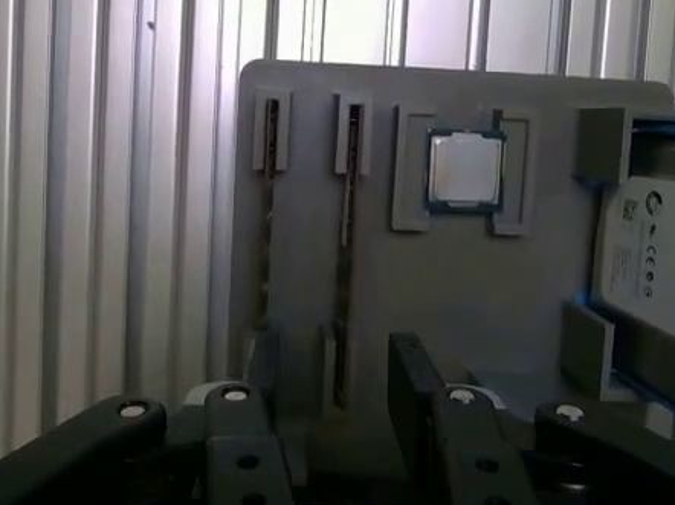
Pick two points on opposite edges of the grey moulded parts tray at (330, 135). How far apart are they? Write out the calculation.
Physical size ≈ 16.8 cm
Edges: (233, 263), (586, 281)
Size in pixels = sqrt((586 - 233)^2 + (281 - 263)^2) = 353 px
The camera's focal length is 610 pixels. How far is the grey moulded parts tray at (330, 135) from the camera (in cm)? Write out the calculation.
Depth = focal length * physical size / size in pixels = 610 * 16.8 / 353 = 29.0 cm
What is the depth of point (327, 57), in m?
0.284
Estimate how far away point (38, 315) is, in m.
0.293
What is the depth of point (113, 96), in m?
0.286
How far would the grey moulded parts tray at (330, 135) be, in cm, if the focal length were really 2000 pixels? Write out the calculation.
Depth = focal length * physical size / size in pixels = 2000 * 16.8 / 353 = 95.2 cm
